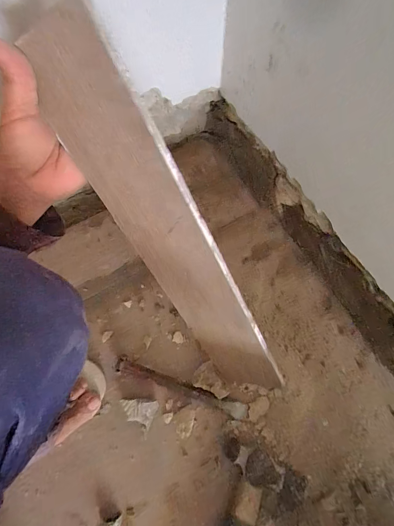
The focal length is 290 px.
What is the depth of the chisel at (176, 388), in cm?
42.7
